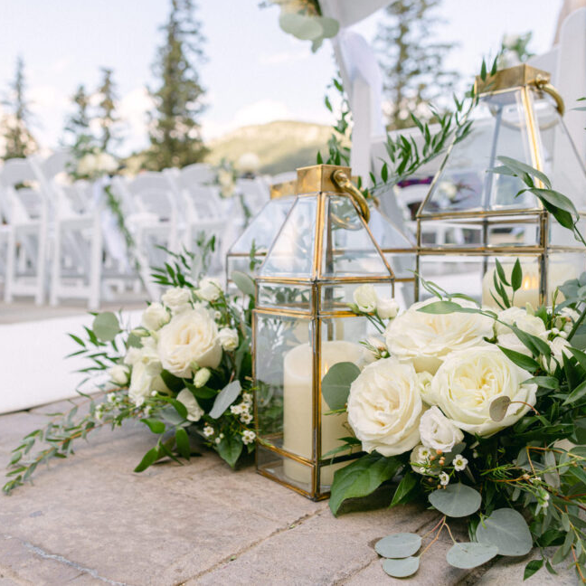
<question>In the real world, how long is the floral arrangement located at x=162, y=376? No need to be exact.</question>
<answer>35 cm</answer>
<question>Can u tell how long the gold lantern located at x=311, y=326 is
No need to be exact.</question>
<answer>32 cm</answer>
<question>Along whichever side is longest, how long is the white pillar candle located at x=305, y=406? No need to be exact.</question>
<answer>14 cm</answer>
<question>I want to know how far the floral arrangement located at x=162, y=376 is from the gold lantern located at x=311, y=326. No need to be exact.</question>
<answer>22 cm</answer>
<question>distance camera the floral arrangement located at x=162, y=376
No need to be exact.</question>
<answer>75 cm</answer>
